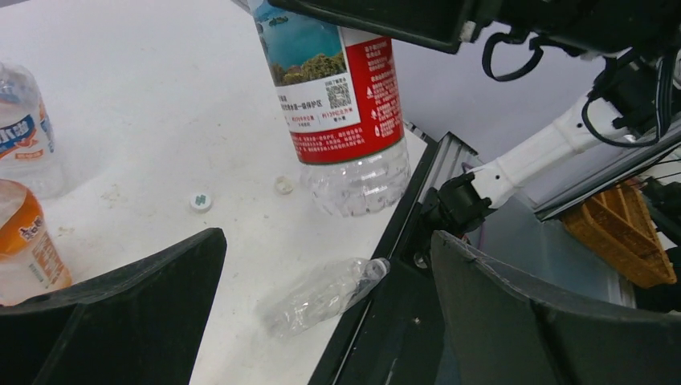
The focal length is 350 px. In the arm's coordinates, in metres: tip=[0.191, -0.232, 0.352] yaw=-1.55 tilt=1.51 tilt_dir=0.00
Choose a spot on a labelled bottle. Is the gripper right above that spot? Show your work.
Labelled bottle: pixel (329, 60)
Going straight down, the gripper lands at: (214, 365)
Error right in the picture ≈ -0.016 m (as if seen from straight overhead; perspective puts the point's pixel right of the landing spot)
Error up in the picture ≈ 0.071 m
Picture right, in the arm's axes = (cos(yaw), sin(yaw)) = (cos(-1.55), sin(-1.55)) = (0.021, -1.000)
Picture up, in the arm's axes = (-sin(yaw), cos(yaw)) = (1.000, 0.021)
Move = error right × picture right + error up × picture up = -0.016 × (0.021, -1.000) + 0.071 × (1.000, 0.021) = (0.071, 0.017) m
New position = tip + move = (0.191, -0.232) + (0.071, 0.017) = (0.262, -0.215) m
Length of the move = √(0.071² + 0.017²) = 0.073 m
Lined up (within 0.02 m)? 0.073 ≥ 0.02, so no
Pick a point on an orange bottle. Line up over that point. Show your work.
Orange bottle: pixel (34, 272)
Going straight down, the gripper lands at: (214, 365)
Error right in the picture ≈ -0.174 m
Error up in the picture ≈ 0.042 m
Picture right, in the arm's axes = (cos(yaw), sin(yaw)) = (cos(-1.55), sin(-1.55)) = (0.021, -1.000)
Picture up, in the arm's axes = (-sin(yaw), cos(yaw)) = (1.000, 0.021)
Move = error right × picture right + error up × picture up = -0.174 × (0.021, -1.000) + 0.042 × (1.000, 0.021) = (0.038, 0.175) m
New position = tip + move = (0.191, -0.232) + (0.038, 0.175) = (0.229, -0.057) m
Length of the move = √(0.038² + 0.175²) = 0.179 m
Already lined up (within 0.02 m)? 0.179 ≥ 0.02, so no
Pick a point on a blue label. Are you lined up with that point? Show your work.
Blue label: pixel (15, 132)
Going straight down, the gripper lands at: (214, 365)
Error right in the picture ≈ -0.234 m
Error up in the picture ≈ 0.159 m
Picture right, in the arm's axes = (cos(yaw), sin(yaw)) = (cos(-1.55), sin(-1.55)) = (0.021, -1.000)
Picture up, in the arm's axes = (-sin(yaw), cos(yaw)) = (1.000, 0.021)
Move = error right × picture right + error up × picture up = -0.234 × (0.021, -1.000) + 0.159 × (1.000, 0.021) = (0.154, 0.237) m
New position = tip + move = (0.191, -0.232) + (0.154, 0.237) = (0.345, 0.005) m
Length of the move = √(0.154² + 0.237²) = 0.283 m
Lined up (within 0.02 m)? 0.283 ≥ 0.02, so no
